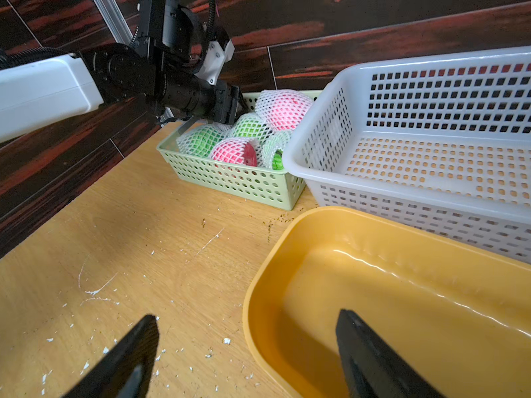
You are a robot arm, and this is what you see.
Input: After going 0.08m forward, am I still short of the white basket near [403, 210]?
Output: yes
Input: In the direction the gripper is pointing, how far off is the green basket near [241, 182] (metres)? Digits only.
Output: 0.263
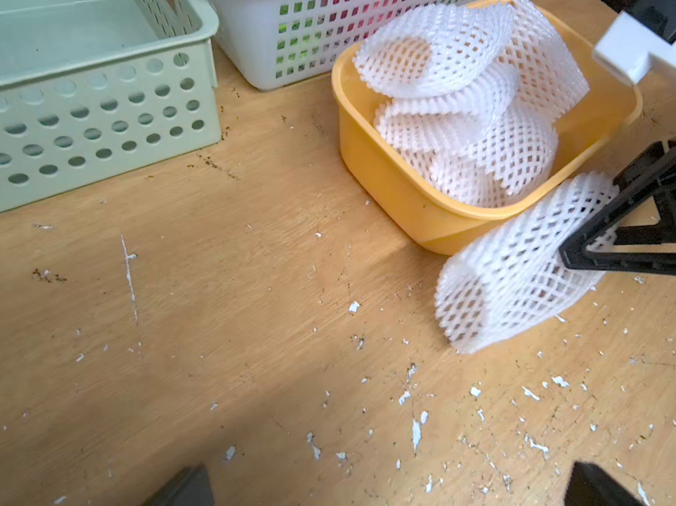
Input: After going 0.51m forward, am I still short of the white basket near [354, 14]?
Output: no
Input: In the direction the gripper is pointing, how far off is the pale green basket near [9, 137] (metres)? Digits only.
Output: 0.140
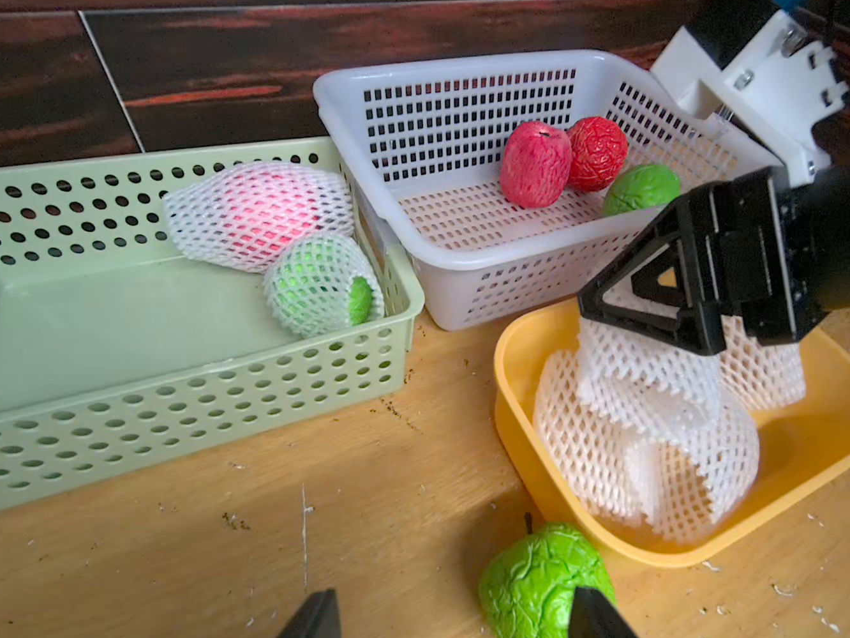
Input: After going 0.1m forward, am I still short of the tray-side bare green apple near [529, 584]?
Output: no
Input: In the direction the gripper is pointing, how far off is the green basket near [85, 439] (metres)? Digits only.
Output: 0.122
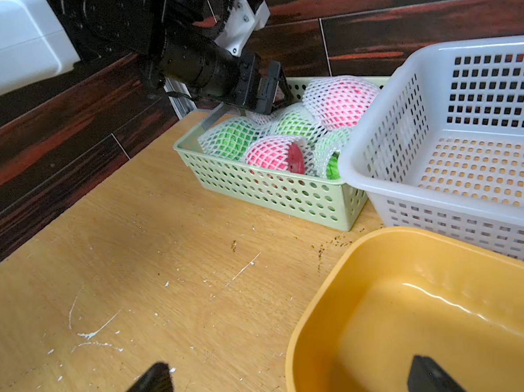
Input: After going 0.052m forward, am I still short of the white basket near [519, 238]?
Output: yes
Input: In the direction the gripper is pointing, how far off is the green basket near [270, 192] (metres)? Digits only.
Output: 0.284
